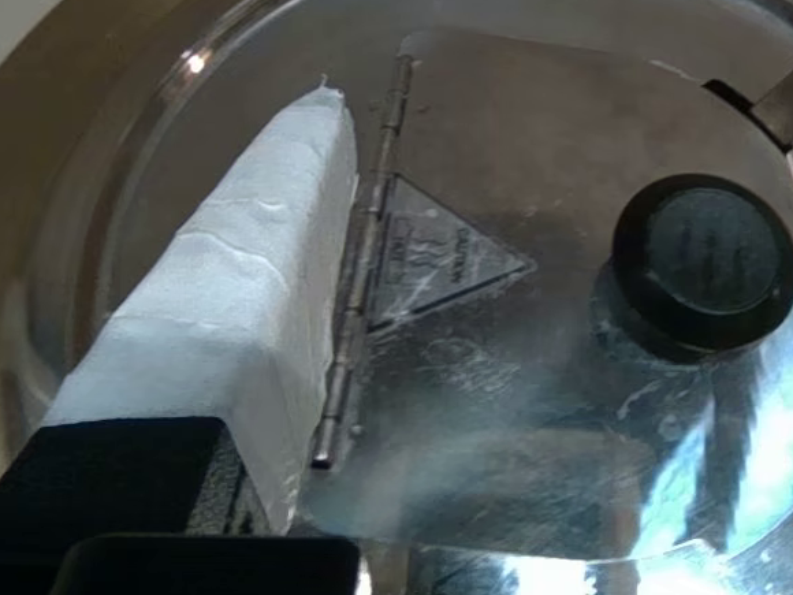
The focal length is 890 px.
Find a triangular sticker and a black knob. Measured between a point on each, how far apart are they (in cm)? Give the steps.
Triangular sticker: pixel (445, 261), depth: about 21.7 cm
Black knob: pixel (706, 272), depth: about 20.4 cm
Gap in the image plane: about 6.1 cm
Depth gap = 21.7 - 20.4 = 1.3 cm
Total distance = sqrt(gap in the image plane^2 + depth gap^2) = sqrt(6.1^2 + 1.3^2) = 6.2 cm
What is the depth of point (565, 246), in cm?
22.2
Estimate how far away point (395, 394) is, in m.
0.199
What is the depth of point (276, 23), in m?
0.246
